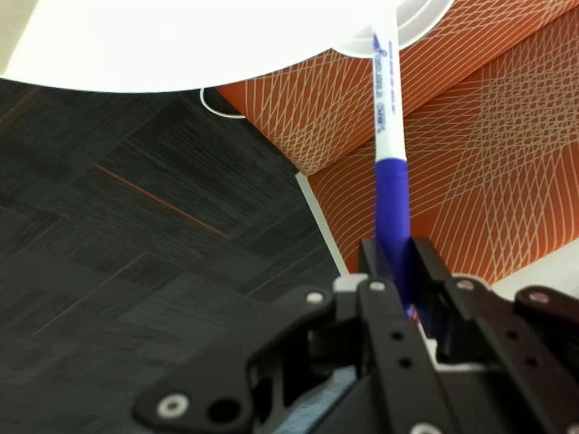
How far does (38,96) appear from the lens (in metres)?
1.063

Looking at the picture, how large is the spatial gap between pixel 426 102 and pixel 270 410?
2.652ft

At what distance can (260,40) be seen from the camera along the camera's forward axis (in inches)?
13.71

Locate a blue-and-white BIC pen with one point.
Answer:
(389, 114)

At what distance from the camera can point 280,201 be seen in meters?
1.603

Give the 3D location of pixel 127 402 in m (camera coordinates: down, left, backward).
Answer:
(1.013, 0.880, -2.464)

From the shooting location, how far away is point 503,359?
0.286ft

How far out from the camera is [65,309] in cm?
170.4

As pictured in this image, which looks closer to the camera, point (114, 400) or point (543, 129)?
point (543, 129)

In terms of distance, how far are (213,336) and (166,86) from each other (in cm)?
198.7

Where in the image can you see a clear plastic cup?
(423, 25)

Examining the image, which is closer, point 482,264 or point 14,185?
point 482,264

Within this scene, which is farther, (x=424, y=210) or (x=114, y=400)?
(x=114, y=400)

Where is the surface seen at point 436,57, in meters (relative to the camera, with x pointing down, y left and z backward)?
(-0.274, -0.252, -0.748)

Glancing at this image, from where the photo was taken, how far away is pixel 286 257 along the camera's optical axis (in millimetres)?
1875

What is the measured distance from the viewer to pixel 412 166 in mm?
802

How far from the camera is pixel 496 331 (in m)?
0.096

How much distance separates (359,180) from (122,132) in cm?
69.3

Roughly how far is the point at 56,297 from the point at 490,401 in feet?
5.890
